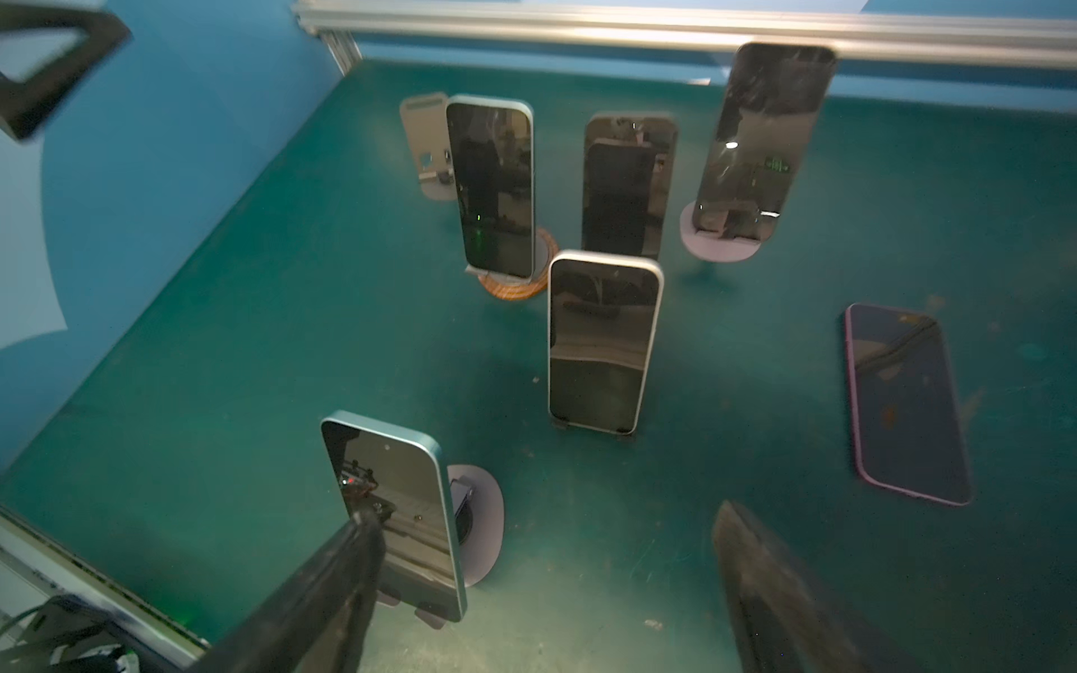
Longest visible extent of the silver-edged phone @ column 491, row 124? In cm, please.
14.0 cm
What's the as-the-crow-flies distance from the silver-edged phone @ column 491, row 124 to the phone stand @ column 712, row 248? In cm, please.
25.7 cm
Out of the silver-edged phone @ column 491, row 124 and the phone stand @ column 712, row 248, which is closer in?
the silver-edged phone
